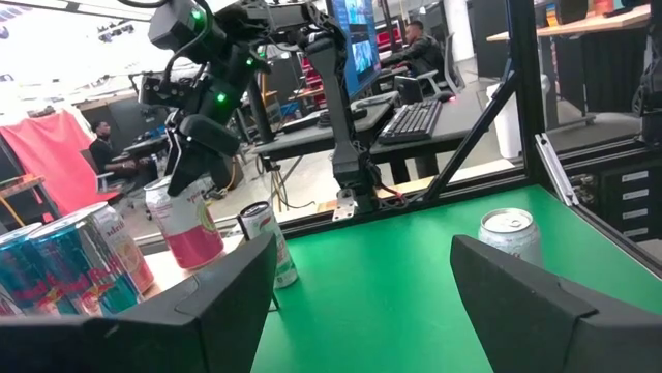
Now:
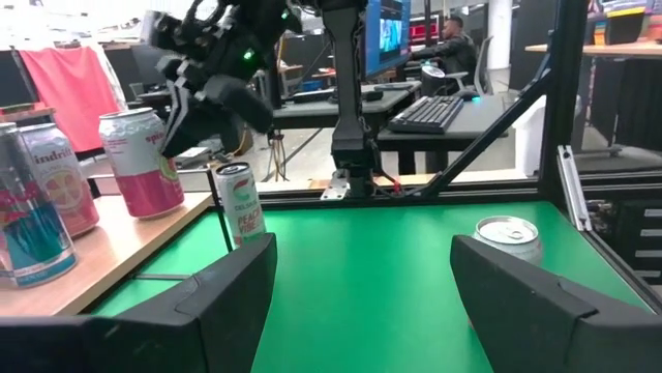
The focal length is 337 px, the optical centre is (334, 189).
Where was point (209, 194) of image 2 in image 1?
[242, 236]
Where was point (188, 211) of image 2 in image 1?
[227, 254]
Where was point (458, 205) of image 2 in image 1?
[458, 202]
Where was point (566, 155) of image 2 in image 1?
[543, 142]
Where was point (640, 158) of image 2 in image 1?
[614, 121]
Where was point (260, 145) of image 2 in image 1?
[251, 176]
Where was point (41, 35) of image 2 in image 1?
[14, 107]
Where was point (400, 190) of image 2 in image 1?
[403, 198]
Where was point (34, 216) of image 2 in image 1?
[117, 284]
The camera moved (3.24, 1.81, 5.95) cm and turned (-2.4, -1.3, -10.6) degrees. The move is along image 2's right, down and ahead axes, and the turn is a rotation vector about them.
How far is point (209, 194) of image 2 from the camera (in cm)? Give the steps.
Match in image 1: (242, 236)
Lens distortion: small
Without the rotation = (242, 236) rotated by (2.4, 1.3, 10.6) degrees = (245, 205)
Parallax in x = 245 - 209 = 36 px
Pixels from centre = 245 - 334 = -89 px
Depth = (focal length * move right - pixels from centre * move ahead) / parallax = (337 * 3.24 - (-89) * 5.95) / 36 = (1091.88 - (-529.55)) / 36 = 1621.43 / 36 = 45.0 cm
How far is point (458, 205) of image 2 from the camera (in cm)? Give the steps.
Match in image 1: (458, 202)
Lens distortion: small
Without the rotation = (458, 202) rotated by (2.4, 1.3, 10.6) degrees = (463, 211)
Parallax in y = 211 - 205 = 6 px, too small to triangulate
Depth by eye ≈ 64.7 cm
